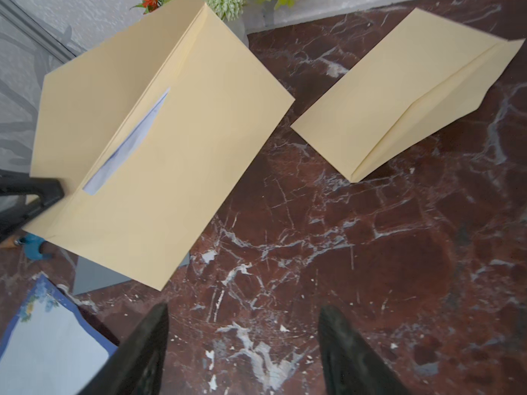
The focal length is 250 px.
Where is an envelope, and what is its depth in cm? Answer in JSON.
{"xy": [422, 80], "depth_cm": 29.9}
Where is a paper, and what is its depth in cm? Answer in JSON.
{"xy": [54, 351], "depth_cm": 37.0}
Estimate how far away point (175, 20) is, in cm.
19.2
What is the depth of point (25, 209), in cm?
19.3
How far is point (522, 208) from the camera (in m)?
0.22
